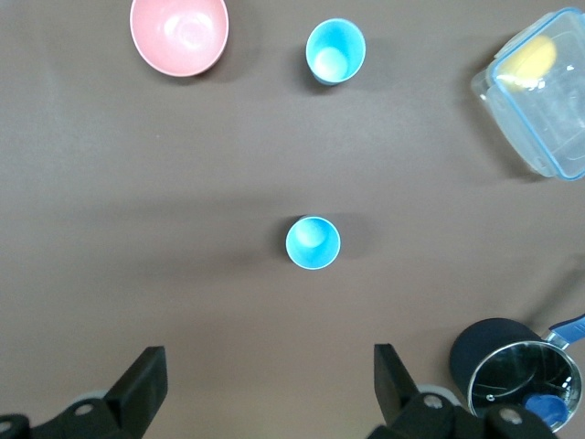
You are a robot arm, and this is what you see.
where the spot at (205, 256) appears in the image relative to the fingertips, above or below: above
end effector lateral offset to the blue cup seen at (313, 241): 4.6 cm right
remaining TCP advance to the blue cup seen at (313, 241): 41.1 cm
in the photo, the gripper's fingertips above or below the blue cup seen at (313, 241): below
